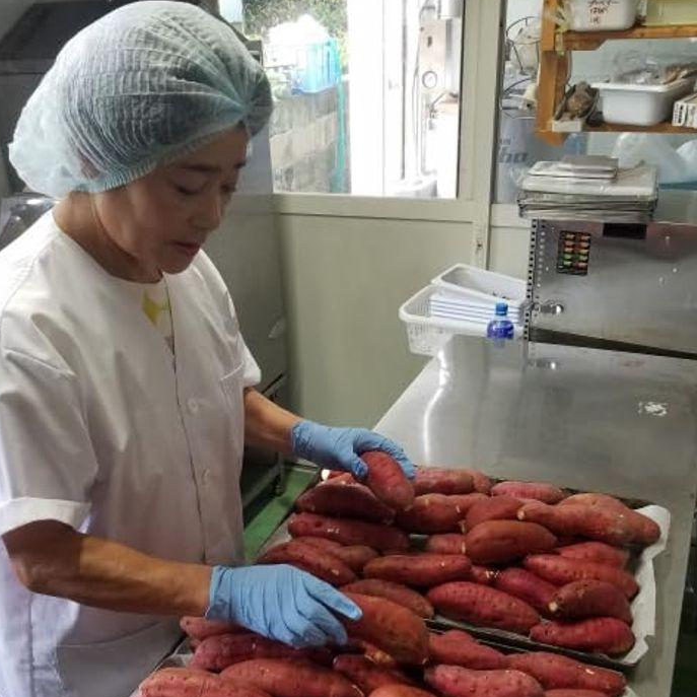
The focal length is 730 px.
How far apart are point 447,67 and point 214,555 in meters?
1.87

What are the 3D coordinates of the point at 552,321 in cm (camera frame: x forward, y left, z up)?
(198, -55, 7)

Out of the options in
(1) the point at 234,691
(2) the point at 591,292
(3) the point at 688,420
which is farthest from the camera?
(2) the point at 591,292

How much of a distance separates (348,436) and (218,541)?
27cm

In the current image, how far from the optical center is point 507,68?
7.66ft

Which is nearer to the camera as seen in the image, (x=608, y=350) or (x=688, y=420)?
(x=688, y=420)

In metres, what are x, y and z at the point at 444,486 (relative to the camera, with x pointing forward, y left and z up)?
(1.21, -0.16, -0.23)

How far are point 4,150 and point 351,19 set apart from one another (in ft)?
4.15

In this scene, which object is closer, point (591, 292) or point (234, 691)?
point (234, 691)

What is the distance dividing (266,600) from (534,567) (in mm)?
387

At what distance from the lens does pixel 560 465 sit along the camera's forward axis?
55.8 inches

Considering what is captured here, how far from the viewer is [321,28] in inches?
103

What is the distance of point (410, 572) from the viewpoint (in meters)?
1.02

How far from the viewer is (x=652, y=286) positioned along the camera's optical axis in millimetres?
1833

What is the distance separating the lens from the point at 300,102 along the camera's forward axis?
2.76 metres

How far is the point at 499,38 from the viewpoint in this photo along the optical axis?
89.1 inches

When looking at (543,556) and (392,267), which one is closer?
(543,556)

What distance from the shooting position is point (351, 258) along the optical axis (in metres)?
2.74

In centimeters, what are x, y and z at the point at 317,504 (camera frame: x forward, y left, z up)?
(116, 5, -25)

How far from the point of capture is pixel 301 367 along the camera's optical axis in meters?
2.98

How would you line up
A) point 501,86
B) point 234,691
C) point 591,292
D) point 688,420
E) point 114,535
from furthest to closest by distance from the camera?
point 501,86, point 591,292, point 688,420, point 114,535, point 234,691

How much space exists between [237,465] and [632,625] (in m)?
0.64

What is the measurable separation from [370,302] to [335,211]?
37 cm
